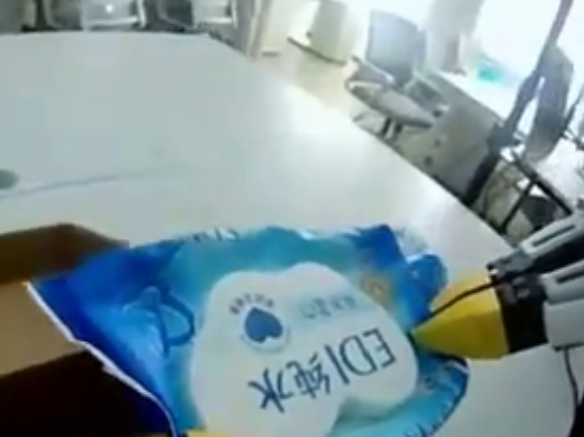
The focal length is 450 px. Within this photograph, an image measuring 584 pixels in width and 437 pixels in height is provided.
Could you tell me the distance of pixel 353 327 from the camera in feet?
0.59

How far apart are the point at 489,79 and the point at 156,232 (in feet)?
12.75

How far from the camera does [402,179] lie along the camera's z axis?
77.3cm

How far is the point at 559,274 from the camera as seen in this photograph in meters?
0.17

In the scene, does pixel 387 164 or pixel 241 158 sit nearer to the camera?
pixel 241 158

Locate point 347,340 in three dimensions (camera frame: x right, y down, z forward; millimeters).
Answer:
(23, 47, 173)

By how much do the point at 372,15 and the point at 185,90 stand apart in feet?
7.24

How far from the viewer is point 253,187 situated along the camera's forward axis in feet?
1.88

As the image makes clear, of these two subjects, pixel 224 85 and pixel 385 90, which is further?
pixel 385 90

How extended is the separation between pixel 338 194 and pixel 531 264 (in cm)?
45.3

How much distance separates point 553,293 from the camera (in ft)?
0.54

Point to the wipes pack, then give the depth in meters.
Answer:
[283, 353], 0.151 meters

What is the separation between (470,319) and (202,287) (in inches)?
4.69

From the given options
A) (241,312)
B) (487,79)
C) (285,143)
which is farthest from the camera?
(487,79)

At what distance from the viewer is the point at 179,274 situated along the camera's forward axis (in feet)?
0.47

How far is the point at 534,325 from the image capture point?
169 millimetres

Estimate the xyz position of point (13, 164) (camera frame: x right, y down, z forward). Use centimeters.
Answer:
(-31.4, -6.6, 44.0)

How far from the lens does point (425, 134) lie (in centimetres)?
260.7
